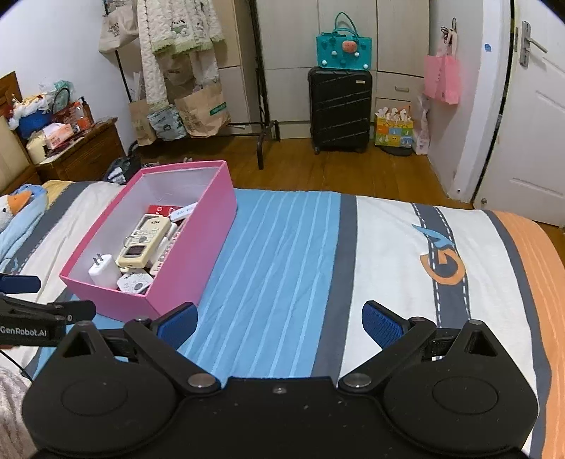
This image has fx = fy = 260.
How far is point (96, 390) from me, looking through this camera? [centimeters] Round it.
4
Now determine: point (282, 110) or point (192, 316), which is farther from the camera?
point (282, 110)
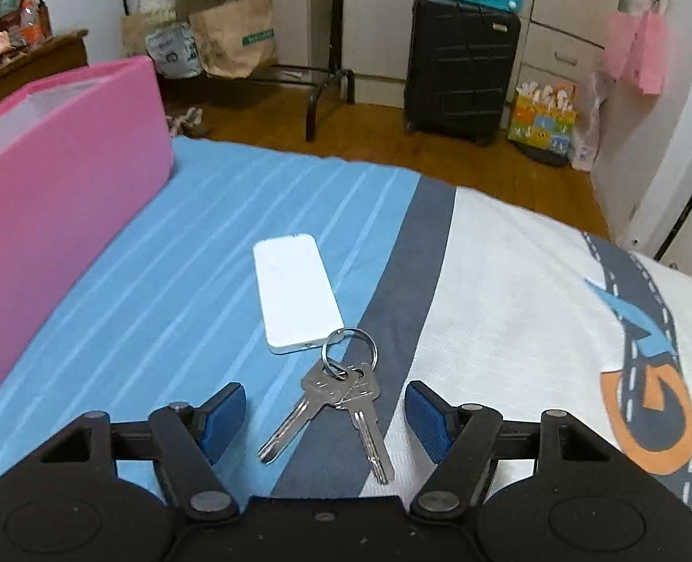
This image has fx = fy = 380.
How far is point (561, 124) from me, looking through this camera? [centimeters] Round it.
126
